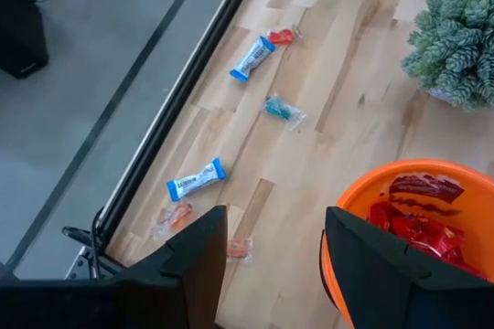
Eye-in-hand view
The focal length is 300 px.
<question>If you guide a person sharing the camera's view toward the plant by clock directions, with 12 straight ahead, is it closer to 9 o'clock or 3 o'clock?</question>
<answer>3 o'clock</answer>
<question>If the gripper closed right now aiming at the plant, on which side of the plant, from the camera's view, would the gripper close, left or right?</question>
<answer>Left</answer>
